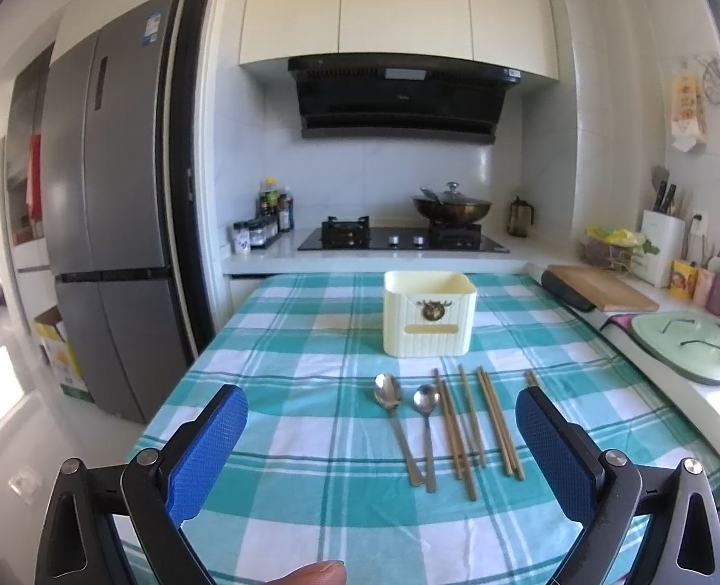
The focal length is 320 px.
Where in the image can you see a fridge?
(107, 202)

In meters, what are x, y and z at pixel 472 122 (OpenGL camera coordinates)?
(0.485, 0.752, -1.211)

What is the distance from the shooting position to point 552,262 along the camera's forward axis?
0.952 m

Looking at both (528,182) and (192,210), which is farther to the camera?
(528,182)

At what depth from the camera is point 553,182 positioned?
3.595 feet

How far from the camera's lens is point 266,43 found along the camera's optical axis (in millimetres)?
898

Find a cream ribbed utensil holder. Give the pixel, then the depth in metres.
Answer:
(429, 314), 0.531 metres

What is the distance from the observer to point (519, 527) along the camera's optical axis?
0.770 ft

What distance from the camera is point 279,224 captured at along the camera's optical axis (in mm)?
1398

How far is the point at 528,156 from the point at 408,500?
1531mm

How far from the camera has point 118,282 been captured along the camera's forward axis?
975 millimetres

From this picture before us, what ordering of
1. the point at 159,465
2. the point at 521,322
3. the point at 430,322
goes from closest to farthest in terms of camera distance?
the point at 159,465 < the point at 430,322 < the point at 521,322

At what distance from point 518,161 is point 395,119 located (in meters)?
0.660

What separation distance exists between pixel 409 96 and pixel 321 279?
0.853 metres

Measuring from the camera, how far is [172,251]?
3.007 ft

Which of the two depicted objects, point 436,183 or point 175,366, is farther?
point 436,183

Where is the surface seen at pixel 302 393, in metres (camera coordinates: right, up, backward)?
(-0.091, -0.156, -0.477)

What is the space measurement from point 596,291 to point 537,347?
26.6 centimetres

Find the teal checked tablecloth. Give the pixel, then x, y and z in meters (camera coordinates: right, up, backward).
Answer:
(299, 348), at (-0.117, -0.107, -0.603)

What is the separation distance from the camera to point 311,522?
26.6 cm
